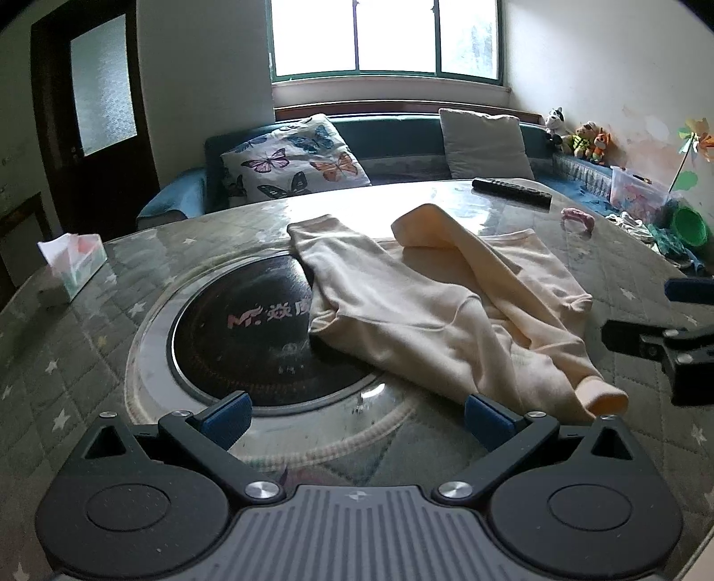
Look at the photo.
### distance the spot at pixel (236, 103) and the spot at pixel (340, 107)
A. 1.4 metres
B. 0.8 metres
B

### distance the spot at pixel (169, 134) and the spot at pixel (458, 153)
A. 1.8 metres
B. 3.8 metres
A

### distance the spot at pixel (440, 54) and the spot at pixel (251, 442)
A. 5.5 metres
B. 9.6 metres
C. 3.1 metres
C

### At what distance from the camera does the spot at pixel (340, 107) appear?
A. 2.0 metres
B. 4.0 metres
A

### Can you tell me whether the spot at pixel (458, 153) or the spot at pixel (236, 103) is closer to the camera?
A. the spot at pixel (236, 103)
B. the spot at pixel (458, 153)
A

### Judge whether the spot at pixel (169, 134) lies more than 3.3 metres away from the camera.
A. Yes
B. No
B

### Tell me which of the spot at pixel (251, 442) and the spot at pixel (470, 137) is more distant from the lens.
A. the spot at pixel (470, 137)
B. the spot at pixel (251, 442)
A

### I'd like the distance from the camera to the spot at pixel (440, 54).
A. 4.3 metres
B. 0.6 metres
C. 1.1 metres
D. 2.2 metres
D

